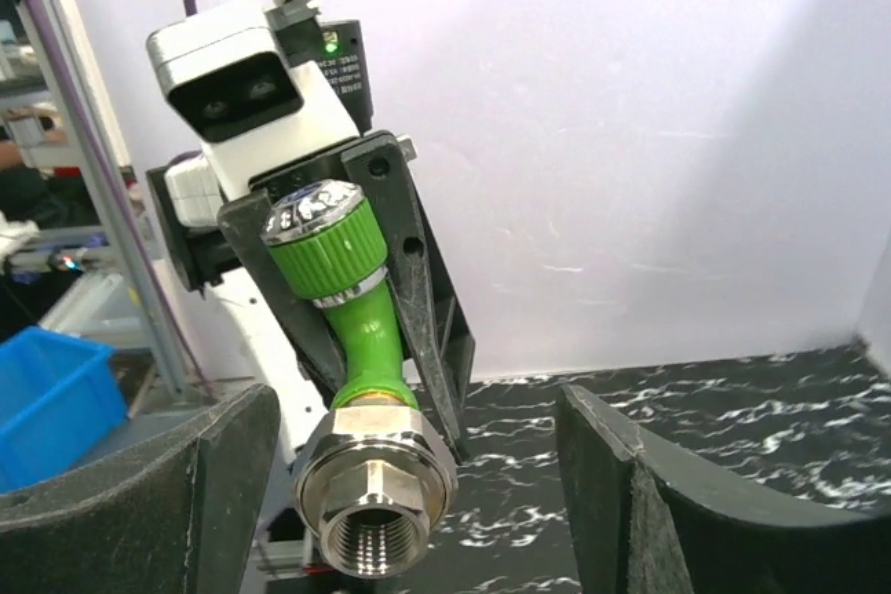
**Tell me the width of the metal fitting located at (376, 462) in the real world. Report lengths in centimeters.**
approximately 4 centimetres

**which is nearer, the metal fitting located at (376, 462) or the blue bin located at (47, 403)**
the metal fitting

